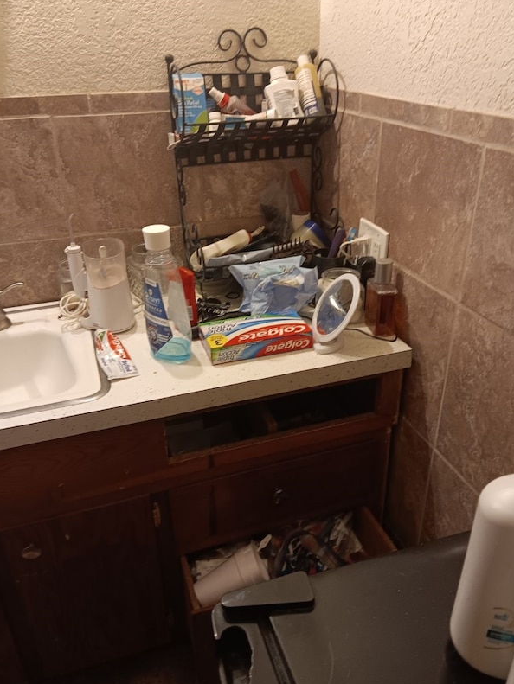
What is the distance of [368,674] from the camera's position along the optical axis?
56 cm

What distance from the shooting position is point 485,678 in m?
0.56

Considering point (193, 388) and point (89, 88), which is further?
point (89, 88)

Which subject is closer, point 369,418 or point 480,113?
point 480,113

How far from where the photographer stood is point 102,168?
1.23m

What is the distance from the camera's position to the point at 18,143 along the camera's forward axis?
1.16 m

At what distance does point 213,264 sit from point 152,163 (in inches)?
10.7

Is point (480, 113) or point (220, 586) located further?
point (220, 586)

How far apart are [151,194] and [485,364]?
32.1 inches

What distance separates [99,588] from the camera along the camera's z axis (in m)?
1.13

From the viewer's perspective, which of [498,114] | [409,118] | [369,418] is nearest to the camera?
[498,114]

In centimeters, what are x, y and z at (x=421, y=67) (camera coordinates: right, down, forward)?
(27, -45, 92)

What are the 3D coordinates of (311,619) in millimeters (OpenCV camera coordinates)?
(60, 303, 613)

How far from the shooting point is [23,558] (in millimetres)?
1049

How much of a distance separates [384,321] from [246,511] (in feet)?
1.58

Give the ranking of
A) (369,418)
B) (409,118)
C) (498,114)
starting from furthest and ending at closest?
1. (369,418)
2. (409,118)
3. (498,114)

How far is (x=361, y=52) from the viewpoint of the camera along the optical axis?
43.2 inches

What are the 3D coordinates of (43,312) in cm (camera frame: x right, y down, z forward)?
(-48, -7, 127)

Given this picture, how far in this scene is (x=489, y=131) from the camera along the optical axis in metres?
0.79

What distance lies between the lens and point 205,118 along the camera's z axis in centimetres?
119

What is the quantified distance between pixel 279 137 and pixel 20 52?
548mm

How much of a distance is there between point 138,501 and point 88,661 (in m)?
0.43

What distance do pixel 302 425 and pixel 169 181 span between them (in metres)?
0.63
